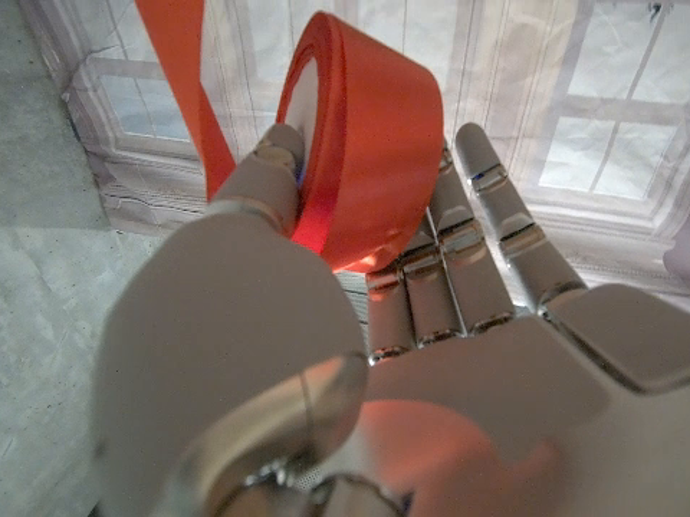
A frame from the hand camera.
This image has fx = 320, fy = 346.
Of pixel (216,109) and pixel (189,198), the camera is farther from pixel (189,198).
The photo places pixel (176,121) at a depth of 28.7 in.
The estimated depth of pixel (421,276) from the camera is 4.6 in.
